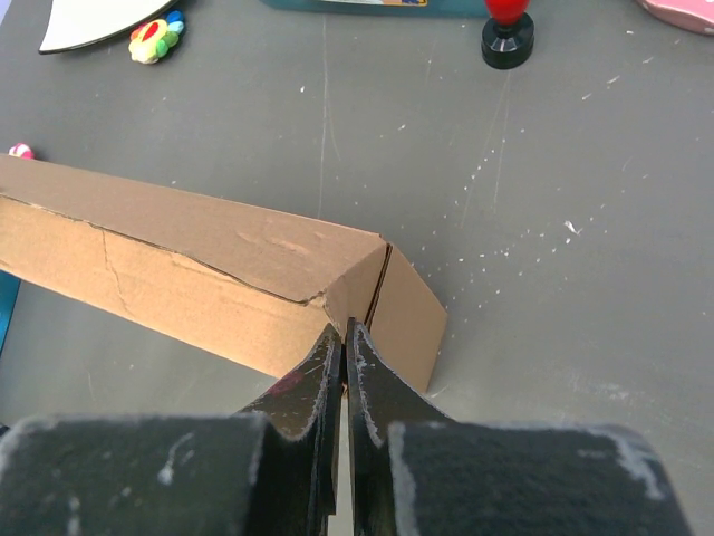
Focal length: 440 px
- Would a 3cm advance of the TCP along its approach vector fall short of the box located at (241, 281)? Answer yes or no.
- No.
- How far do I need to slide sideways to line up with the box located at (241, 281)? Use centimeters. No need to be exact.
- 4cm to the left, roughly.
